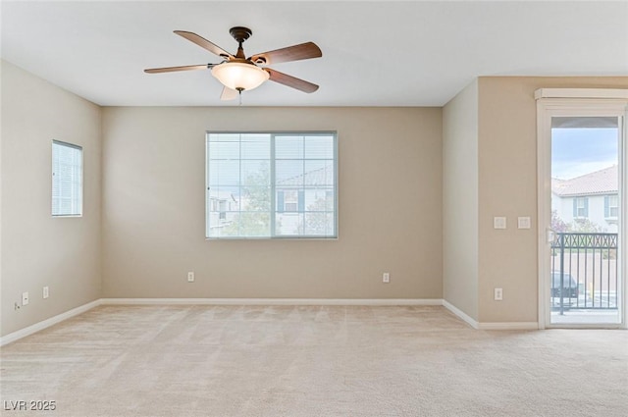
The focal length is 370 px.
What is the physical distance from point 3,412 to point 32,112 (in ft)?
9.18

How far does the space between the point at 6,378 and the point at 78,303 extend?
184cm

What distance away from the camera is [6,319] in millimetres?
3377

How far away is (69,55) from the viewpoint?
3.25 meters

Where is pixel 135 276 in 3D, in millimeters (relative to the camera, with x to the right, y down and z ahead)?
(-2326, 884, 4828)

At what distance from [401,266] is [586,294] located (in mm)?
1964

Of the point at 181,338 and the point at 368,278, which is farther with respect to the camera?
the point at 368,278

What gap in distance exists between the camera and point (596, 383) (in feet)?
8.54

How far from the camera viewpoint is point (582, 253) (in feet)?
12.6

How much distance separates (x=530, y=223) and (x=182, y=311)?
4026 millimetres

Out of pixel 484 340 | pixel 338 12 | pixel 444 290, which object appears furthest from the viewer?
pixel 444 290

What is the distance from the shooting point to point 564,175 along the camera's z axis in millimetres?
3846

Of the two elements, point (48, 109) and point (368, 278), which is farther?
point (368, 278)

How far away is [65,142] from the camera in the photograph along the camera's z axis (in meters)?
4.16

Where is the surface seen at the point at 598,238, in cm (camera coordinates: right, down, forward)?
(296, 32, 385)

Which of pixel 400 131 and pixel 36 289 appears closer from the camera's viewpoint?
pixel 36 289

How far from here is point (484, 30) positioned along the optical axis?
2.82 metres

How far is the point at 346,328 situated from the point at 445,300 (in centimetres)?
161

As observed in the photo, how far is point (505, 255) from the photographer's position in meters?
3.83

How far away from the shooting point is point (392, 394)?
7.98ft

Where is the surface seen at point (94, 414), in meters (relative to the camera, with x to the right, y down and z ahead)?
(-1.31, 1.23, 2.20)

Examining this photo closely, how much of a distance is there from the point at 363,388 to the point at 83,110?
14.5 ft

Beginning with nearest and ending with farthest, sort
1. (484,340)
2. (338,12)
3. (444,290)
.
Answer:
(338,12) → (484,340) → (444,290)
